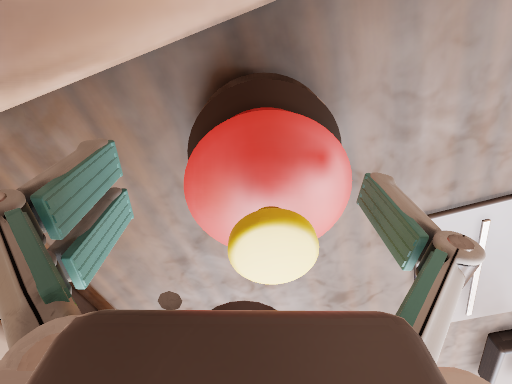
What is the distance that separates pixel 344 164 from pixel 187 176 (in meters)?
0.095

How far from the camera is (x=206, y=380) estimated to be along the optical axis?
0.018 m

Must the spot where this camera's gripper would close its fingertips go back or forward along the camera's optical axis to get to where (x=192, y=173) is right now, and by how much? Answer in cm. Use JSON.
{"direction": "forward", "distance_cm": 2.2}

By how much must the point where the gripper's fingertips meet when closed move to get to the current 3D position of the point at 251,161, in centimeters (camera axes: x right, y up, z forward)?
(0.3, 1.3, 1.3)

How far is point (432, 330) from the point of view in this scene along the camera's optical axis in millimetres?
64

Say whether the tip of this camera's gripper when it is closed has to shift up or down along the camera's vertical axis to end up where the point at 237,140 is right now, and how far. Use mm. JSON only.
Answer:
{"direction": "up", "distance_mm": 25}

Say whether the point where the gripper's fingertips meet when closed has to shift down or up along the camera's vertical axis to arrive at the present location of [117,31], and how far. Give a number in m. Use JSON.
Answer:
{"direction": "up", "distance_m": 0.040}

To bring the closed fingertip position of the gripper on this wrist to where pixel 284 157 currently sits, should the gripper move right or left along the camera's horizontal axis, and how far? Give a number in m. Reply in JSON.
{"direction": "right", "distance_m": 0.022}

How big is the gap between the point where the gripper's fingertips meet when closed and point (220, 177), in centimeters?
2.5

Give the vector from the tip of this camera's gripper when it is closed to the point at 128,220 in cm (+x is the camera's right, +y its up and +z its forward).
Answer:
(-6.1, -1.9, 0.1)

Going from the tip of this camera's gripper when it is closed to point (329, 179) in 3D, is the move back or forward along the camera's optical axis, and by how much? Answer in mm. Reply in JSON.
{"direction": "forward", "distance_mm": 23}

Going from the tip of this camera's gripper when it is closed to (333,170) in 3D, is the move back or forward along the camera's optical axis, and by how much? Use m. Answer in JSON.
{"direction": "forward", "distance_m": 0.021}

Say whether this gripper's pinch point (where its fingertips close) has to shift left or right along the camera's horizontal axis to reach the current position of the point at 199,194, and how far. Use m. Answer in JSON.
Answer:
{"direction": "left", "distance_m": 0.030}

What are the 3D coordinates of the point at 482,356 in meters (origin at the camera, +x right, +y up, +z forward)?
(0.386, -0.281, 0.439)

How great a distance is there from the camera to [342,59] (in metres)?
0.199

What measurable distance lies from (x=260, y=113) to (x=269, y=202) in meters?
0.053

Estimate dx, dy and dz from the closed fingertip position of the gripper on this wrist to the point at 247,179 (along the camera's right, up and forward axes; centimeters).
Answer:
(0.1, 0.3, 1.8)

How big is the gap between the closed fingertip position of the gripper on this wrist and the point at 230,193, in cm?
2.6

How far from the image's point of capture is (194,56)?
19.6 cm
